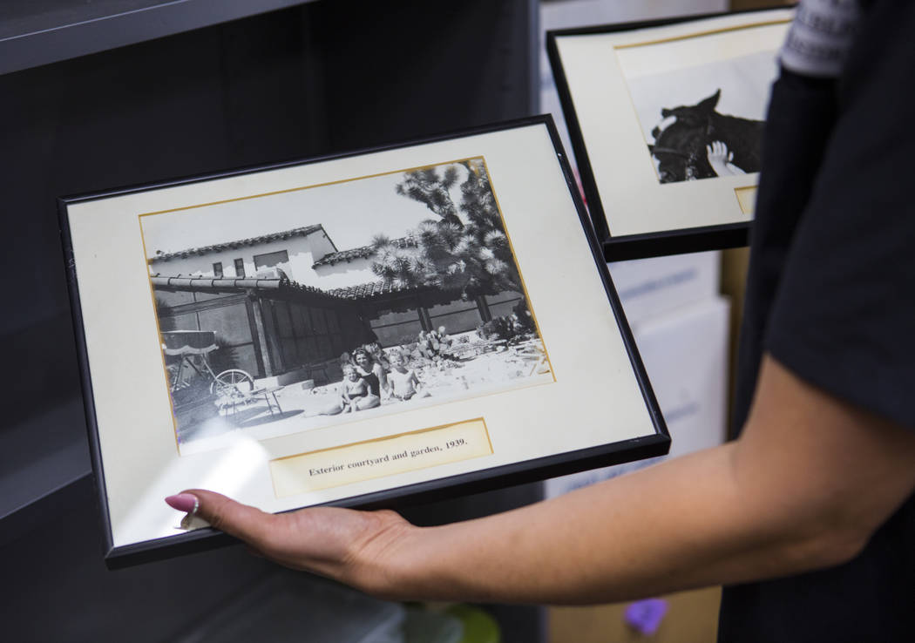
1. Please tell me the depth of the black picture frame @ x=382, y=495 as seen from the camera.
Roughly 71.3 centimetres.
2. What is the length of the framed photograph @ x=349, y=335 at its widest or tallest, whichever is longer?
Roughly 35.1 centimetres.
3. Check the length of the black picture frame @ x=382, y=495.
Roughly 34.4 centimetres.
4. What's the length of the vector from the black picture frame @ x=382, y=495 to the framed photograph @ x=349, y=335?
Roughly 11.4 centimetres.
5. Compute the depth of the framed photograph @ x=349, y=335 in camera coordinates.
Roughly 76.8 centimetres.
